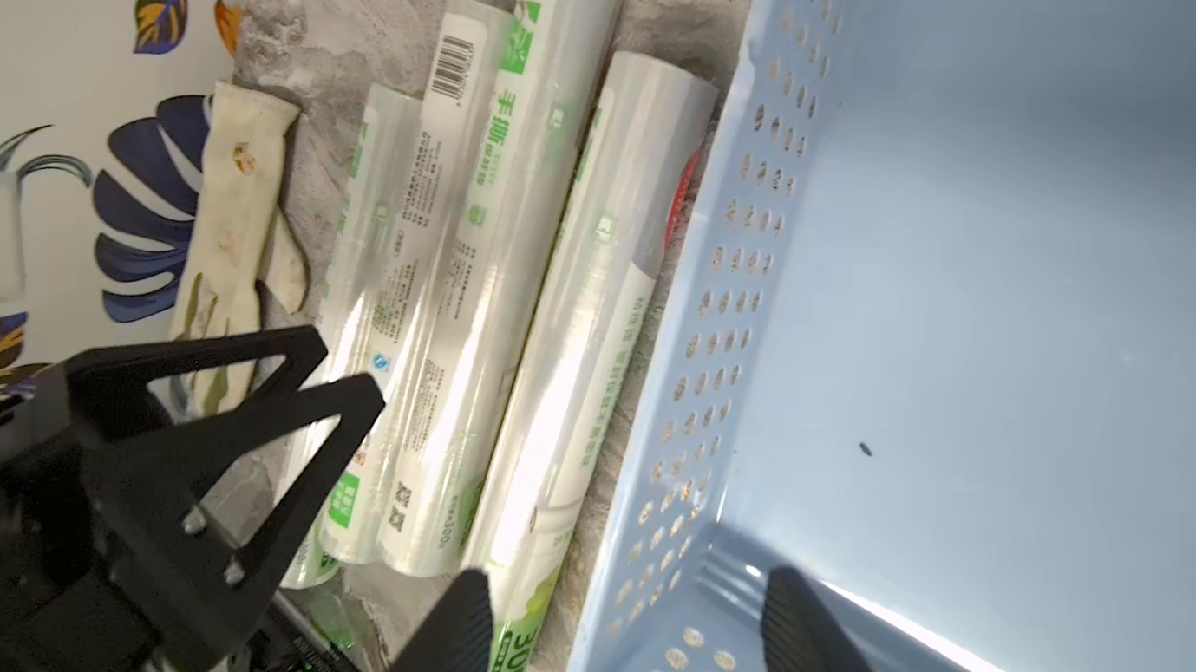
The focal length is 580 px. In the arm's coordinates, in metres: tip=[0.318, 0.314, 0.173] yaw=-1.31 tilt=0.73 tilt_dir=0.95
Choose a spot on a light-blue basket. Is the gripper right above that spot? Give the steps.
Light-blue basket: pixel (1071, 372)
Going straight down, the gripper lands at: (836, 438)
Offset right in the picture ≈ 0.078 m
Offset up in the picture ≈ 0.028 m
Picture right, in the arm's axes = (cos(yaw), sin(yaw)) = (cos(-1.31), sin(-1.31)) = (0.258, -0.966)
Picture up, in the arm's axes = (-sin(yaw), cos(yaw)) = (0.966, 0.258)
Move = offset right × picture right + offset up × picture up = 0.078 × (0.258, -0.966) + 0.028 × (0.966, 0.258) = (0.047, -0.068) m
Target = tip + move = (0.318, 0.314) + (0.047, -0.068) = (0.365, 0.246) m
Length of the move = √(0.047² + (-0.068)²) = 0.083 m
Lined up (within 0.02 m)? 0.083 ≥ 0.02, so no
